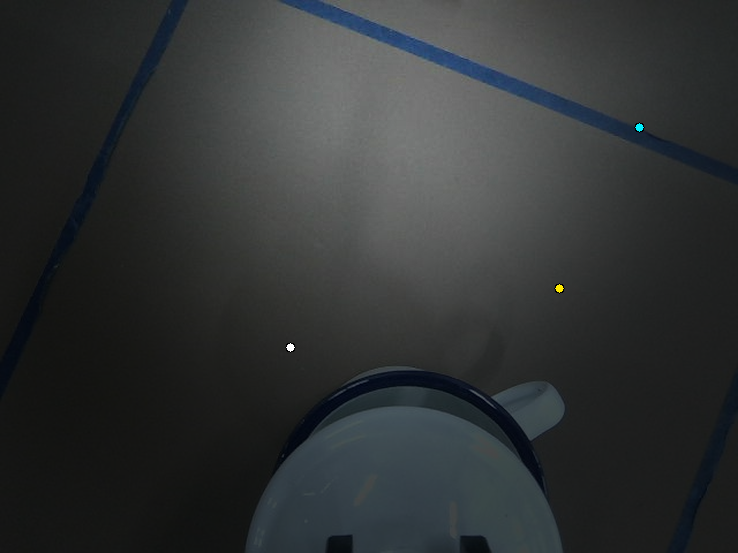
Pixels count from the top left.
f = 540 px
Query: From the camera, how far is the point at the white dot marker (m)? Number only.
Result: 0.309
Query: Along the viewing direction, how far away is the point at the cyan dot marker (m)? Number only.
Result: 0.318
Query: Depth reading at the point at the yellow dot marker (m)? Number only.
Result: 0.311
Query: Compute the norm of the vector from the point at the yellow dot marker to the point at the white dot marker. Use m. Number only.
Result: 0.160
